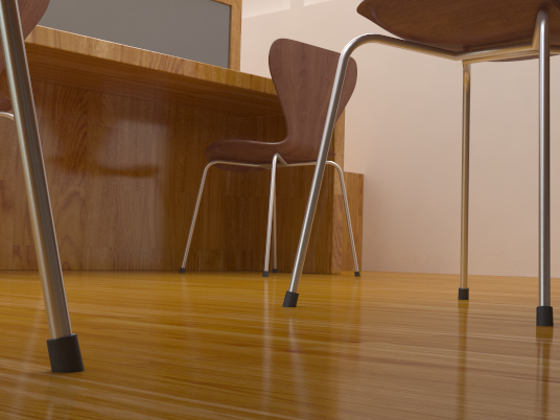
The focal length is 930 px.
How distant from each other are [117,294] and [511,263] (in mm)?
2319

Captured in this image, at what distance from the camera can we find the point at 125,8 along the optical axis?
10.2 feet

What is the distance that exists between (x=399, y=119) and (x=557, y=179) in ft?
2.56

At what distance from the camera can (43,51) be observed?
93.6 inches

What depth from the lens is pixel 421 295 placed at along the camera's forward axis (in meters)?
1.61

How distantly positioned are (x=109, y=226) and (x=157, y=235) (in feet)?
0.63

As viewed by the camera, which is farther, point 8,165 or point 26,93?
point 8,165

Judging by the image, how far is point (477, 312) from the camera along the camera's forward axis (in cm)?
113

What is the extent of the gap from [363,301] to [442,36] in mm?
407

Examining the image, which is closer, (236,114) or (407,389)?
(407,389)

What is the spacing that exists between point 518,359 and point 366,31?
11.5ft

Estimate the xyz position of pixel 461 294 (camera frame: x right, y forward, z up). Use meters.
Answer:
(0.29, 1.47, -0.14)

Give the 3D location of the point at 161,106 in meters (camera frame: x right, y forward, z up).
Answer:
(-0.39, 3.15, 0.35)

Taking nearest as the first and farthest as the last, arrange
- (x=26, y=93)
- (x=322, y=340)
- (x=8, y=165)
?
(x=26, y=93) < (x=322, y=340) < (x=8, y=165)

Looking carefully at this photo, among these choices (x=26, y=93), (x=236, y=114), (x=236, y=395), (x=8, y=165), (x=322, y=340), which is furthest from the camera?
(x=236, y=114)

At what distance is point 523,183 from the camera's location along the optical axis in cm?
344

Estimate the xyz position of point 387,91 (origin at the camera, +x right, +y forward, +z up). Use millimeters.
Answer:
(456, 3921, 505)

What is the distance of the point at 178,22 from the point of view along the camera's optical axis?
3.26 m

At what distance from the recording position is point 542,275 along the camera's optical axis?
94cm

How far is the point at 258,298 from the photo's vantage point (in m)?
1.39

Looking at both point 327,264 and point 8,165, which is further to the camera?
point 327,264

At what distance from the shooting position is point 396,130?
12.7 ft

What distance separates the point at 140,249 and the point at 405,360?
253 cm
